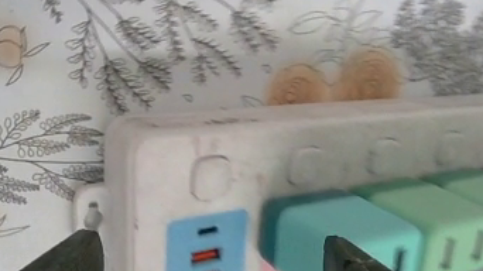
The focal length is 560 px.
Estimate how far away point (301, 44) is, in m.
0.24
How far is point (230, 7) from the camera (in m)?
0.21
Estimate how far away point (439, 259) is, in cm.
20.1
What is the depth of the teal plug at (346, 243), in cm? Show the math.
True span ≈ 5.9 cm
Edge pixels: (262, 254), (422, 235)
Span in pixels = √((422 − 262)² + (254 − 235)²) = 161 px
Depth = focal length × true span ÷ span in pixels = 560 × 5.9 ÷ 161 = 20.5 cm
